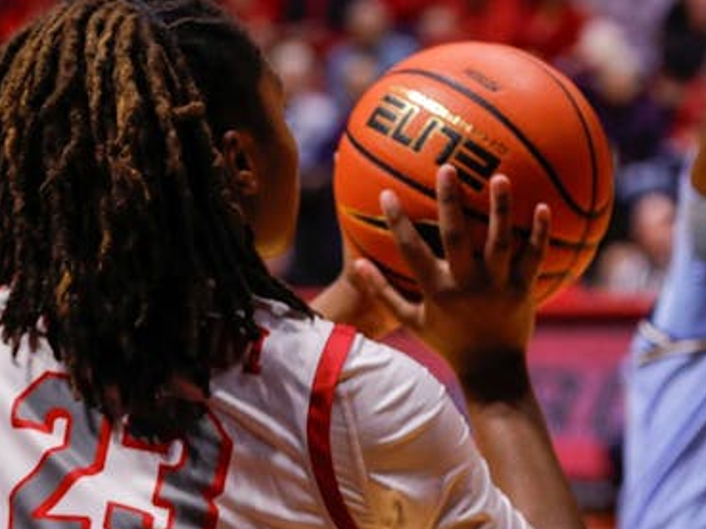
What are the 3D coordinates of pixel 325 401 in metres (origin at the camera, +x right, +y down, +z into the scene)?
(-0.03, 0.13, 2.36)

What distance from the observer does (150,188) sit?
2.38 metres

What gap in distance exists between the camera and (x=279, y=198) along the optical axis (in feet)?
8.34

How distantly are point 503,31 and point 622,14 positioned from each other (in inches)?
30.7

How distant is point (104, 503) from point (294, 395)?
20 cm

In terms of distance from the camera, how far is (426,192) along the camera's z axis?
2.77m

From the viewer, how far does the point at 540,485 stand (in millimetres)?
2469

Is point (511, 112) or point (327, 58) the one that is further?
point (327, 58)

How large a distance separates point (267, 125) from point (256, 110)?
0.02 metres

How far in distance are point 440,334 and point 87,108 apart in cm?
40

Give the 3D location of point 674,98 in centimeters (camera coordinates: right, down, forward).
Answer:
(165, -85, 1303)

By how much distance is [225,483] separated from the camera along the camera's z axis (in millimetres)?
2360

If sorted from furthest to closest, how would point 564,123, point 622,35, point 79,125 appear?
point 622,35, point 564,123, point 79,125

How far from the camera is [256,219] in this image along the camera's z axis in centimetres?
251

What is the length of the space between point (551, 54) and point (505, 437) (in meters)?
11.5

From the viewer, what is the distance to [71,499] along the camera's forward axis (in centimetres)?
239

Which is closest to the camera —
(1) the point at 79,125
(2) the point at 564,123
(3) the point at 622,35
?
(1) the point at 79,125

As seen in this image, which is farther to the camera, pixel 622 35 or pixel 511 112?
pixel 622 35

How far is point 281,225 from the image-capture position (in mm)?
2561

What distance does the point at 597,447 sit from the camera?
38.8ft

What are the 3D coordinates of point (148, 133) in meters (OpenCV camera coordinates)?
(-0.19, -0.12, 2.41)

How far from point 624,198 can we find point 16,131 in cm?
1006

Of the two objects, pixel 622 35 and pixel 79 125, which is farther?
pixel 622 35
